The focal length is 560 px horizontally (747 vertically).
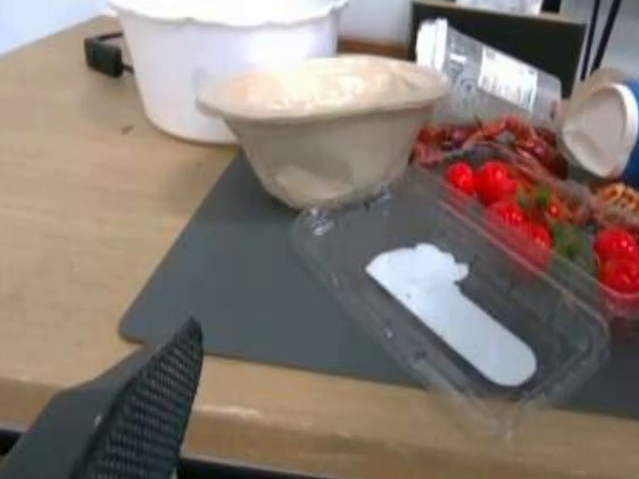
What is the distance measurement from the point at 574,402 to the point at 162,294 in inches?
9.09

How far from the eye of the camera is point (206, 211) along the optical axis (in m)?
0.410

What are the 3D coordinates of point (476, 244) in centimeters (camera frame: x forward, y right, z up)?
(34.7, 10.3, -0.3)

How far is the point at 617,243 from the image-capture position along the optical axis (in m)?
0.337

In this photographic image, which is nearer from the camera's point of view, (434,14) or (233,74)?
(233,74)

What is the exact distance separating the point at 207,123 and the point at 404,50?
37.0 centimetres

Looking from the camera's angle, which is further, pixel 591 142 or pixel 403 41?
pixel 403 41

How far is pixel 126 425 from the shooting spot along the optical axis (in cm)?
9.1

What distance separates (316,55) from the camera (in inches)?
19.33

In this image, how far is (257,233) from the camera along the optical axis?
386 mm

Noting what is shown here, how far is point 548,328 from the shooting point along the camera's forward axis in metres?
0.294

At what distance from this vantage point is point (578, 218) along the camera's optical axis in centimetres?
37.1

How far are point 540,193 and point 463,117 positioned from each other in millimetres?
155

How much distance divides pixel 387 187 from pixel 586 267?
14.9 centimetres

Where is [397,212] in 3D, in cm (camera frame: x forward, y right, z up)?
(39.4, 5.8, 1.4)

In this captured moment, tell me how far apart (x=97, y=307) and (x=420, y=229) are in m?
0.204

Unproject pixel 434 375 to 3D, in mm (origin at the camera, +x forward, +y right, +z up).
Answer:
(268, 58, -51)

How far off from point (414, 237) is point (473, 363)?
10.6cm

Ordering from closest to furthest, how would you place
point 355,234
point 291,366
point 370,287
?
1. point 291,366
2. point 370,287
3. point 355,234

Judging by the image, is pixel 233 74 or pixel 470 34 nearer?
pixel 233 74

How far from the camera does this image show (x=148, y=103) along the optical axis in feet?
1.705

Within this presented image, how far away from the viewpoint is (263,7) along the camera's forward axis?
62.9 centimetres

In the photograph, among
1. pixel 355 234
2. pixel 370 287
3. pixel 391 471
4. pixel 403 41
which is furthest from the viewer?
pixel 403 41
